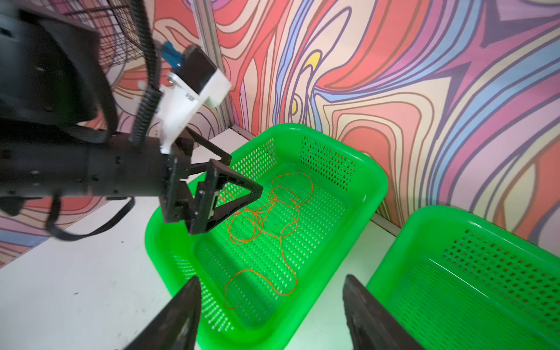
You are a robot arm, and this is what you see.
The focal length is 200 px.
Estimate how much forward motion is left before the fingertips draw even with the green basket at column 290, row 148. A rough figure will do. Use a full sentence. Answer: Measured along the approach axis, the fingertips are short of the green basket at column 290, row 148 by 15 in.
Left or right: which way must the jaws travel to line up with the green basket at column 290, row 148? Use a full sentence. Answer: Relative to the end effector, the green basket at column 290, row 148 falls on the right.
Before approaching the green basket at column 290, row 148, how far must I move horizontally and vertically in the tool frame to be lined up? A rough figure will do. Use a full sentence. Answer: To line the gripper up with the green basket at column 290, row 148 in its own frame, it should move 2 in to the right and 3 in down.
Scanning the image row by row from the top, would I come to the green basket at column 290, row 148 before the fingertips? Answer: Yes.
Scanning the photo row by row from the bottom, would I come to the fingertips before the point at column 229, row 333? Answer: No.
